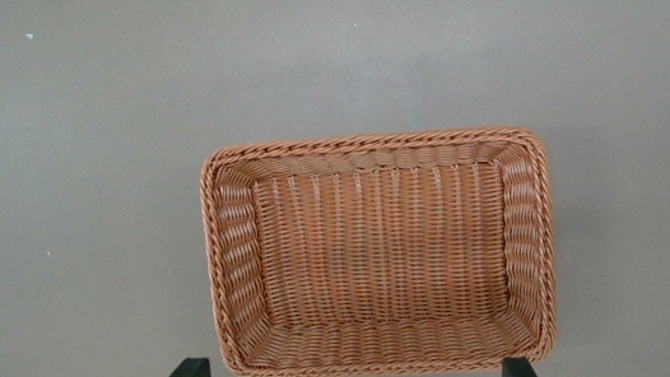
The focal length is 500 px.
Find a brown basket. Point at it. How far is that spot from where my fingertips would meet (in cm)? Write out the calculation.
Where the fingertips would meet: at (357, 369), depth ≈ 16.4 cm
Brown basket: at (375, 254), depth ≈ 54.6 cm
Ahead = object depth - fingertip depth = 54.6 - 16.4 = 38.2 cm
Right of the fingertips ≈ -0.5 cm
Down from the fingertips ≈ 1.7 cm
Distance = √(ahead² + right² + down²) = √(38.2² + (-0.5)² + 1.7²) = 38.2 cm
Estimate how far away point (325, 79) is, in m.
0.538
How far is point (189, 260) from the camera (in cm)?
55.8
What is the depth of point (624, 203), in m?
0.538
